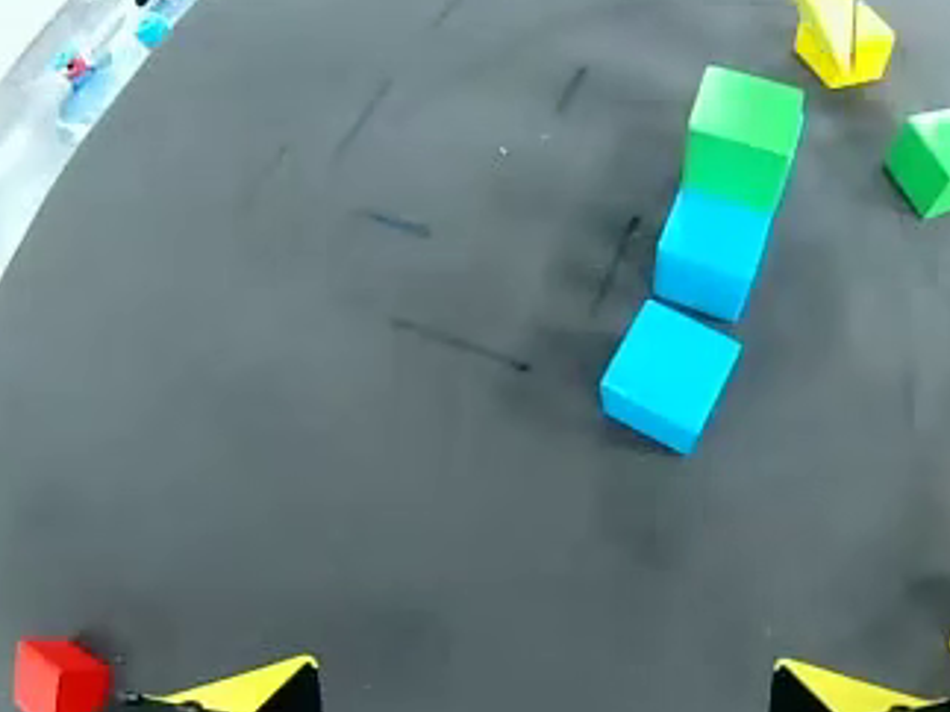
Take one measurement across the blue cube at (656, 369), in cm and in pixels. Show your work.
Real size ~ 3.0 cm
Endpoints: (619, 351), (716, 400)
Size in pixels = sqrt((716 - 619)**2 + (400 - 351)**2) = 109 px
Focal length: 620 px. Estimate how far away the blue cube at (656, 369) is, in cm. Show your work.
Depth = focal length * real size / size in pixels = 620 * 3.0 / 109 = 17.1 cm
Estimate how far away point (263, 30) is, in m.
0.271
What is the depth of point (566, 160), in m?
0.221
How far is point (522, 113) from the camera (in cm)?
22.9
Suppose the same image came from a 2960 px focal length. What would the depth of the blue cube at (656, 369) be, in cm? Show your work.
Depth = focal length * real size / size in pixels = 2960 * 3.0 / 109 = 81.5 cm
